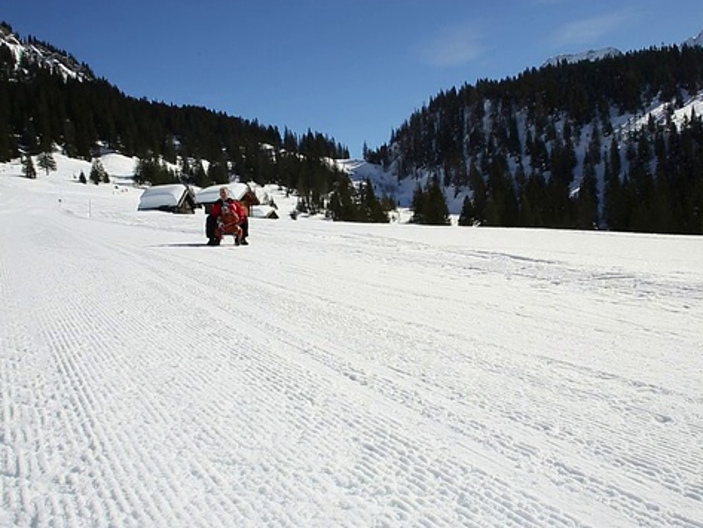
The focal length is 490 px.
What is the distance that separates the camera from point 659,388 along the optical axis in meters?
2.77

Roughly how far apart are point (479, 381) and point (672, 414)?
3.43 feet

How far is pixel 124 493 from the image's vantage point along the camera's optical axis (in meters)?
1.94

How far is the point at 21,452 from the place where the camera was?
226cm

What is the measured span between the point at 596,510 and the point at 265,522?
1188mm

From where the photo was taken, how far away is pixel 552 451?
6.95ft

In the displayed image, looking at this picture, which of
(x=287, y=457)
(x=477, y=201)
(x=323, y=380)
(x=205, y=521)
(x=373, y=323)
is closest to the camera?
(x=205, y=521)

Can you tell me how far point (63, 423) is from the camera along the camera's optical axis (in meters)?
2.57

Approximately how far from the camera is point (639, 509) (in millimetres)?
1690

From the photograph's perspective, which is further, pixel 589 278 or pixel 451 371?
pixel 589 278

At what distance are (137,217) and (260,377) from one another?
3198 cm

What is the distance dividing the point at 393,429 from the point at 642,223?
6887 centimetres

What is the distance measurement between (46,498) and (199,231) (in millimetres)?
18776

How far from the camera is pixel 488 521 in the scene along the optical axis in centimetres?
170

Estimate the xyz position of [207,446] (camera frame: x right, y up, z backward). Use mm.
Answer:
(-655, -838, -2287)

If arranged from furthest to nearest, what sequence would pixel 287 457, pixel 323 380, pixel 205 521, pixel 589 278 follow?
pixel 589 278, pixel 323 380, pixel 287 457, pixel 205 521

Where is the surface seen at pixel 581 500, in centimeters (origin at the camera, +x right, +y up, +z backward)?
(86, -89, -177)

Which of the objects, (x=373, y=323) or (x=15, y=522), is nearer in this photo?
(x=15, y=522)

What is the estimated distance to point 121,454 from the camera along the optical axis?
2253 millimetres

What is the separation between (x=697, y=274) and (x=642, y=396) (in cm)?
552

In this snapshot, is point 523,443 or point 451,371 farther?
point 451,371

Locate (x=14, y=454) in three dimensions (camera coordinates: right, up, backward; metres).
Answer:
(-1.47, -0.83, -2.25)

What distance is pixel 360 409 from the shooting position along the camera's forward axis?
8.71 ft
